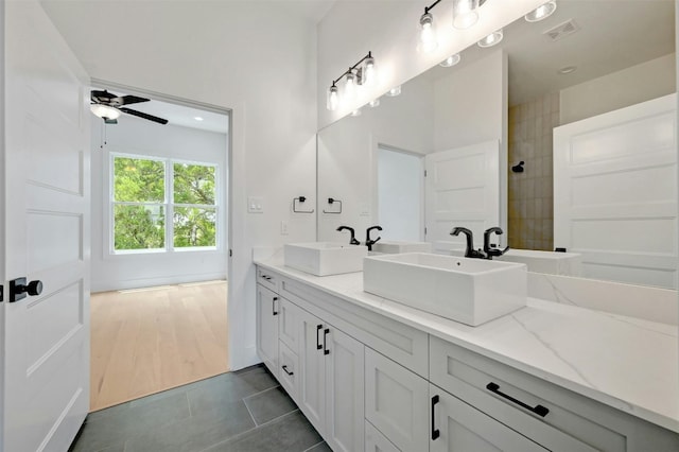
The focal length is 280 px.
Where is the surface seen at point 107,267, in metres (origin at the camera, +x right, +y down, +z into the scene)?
(-3.67, 0.66, 4.46)

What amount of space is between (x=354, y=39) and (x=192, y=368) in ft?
9.18

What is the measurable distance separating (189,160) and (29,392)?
482 cm

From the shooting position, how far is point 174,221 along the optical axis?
16.8 ft

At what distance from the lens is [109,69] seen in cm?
169

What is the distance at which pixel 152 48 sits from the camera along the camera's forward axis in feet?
6.00

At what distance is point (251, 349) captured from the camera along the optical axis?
7.23 ft

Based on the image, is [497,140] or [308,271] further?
[308,271]

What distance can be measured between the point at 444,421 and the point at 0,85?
67.2 inches

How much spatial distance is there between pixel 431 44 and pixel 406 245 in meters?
1.10

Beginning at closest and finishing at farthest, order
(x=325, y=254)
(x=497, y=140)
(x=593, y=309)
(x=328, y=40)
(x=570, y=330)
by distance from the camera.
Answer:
1. (x=570, y=330)
2. (x=593, y=309)
3. (x=497, y=140)
4. (x=325, y=254)
5. (x=328, y=40)

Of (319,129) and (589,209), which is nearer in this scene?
(589,209)

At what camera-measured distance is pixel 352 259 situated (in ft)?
5.62

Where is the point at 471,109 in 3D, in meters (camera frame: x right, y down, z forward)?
(0.65, -0.57, 1.39)

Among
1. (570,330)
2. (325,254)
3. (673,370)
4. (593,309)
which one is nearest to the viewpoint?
(673,370)

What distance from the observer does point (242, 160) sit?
7.09 feet

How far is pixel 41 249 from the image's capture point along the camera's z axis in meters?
1.13

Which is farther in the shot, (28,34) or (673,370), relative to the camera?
(28,34)

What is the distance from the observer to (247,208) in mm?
2186

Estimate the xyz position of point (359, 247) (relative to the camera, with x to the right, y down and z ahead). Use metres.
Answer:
(0.12, 0.14, 1.76)

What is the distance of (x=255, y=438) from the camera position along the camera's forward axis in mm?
1469

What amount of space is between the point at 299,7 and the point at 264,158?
4.35 ft

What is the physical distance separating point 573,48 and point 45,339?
7.74 ft
